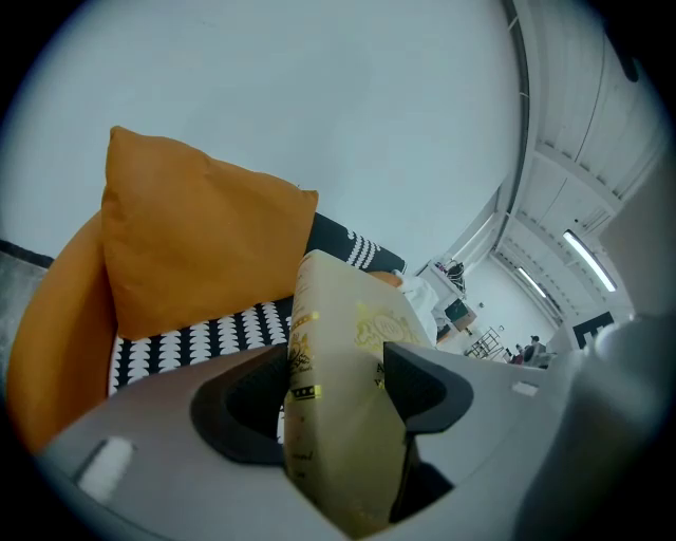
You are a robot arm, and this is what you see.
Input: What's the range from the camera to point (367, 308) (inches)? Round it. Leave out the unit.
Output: 5
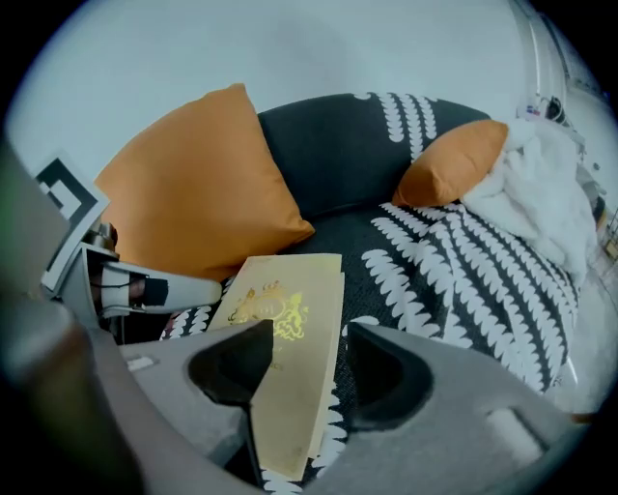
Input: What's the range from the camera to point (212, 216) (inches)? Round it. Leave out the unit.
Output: 8
